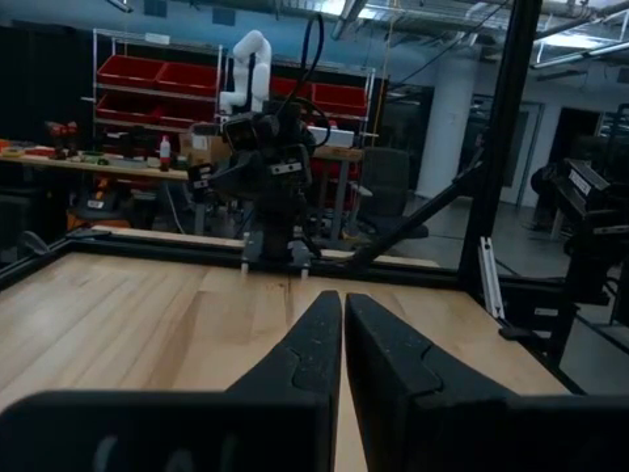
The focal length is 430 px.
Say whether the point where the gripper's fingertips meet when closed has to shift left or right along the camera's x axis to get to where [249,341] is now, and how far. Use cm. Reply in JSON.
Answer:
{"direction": "left", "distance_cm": 8.8}

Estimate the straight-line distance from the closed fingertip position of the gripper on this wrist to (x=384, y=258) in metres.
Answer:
0.789

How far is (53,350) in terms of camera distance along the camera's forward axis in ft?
1.439

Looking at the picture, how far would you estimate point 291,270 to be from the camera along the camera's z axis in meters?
0.778

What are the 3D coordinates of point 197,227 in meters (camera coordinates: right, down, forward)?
(-0.874, -0.063, 3.151)

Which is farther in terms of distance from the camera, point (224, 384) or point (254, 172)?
point (254, 172)

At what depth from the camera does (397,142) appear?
5.264 metres

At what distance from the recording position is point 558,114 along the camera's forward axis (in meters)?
5.119

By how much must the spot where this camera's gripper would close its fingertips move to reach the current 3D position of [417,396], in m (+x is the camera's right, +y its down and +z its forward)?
(0.006, 0.002, -0.050)

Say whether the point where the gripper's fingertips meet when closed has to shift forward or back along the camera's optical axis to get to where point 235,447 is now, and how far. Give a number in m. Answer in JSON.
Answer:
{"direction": "back", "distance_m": 0.074}

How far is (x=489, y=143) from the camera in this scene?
75.4cm

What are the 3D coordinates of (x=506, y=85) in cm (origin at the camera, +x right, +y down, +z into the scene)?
(32.8, -25.6, 72.7)

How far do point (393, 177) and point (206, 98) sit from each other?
2230mm

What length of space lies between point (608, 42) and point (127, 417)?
249.35 inches

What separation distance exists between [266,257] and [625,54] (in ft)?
19.469

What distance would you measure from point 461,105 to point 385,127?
3.089 ft

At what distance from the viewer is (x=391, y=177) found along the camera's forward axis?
3.562m

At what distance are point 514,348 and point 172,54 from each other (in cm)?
525.5

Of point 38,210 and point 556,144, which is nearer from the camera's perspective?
point 38,210

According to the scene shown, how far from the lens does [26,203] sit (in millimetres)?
3052

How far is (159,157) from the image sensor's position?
352.4 centimetres

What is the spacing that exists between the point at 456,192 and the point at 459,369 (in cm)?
75.9

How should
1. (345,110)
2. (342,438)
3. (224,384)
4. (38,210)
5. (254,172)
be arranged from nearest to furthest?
(342,438) < (224,384) < (254,172) < (38,210) < (345,110)

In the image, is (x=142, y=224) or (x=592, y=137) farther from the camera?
(x=592, y=137)

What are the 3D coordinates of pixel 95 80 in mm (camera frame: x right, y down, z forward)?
(-2339, -1653, 4476)

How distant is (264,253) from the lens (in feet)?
2.557

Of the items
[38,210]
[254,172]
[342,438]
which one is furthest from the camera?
[38,210]
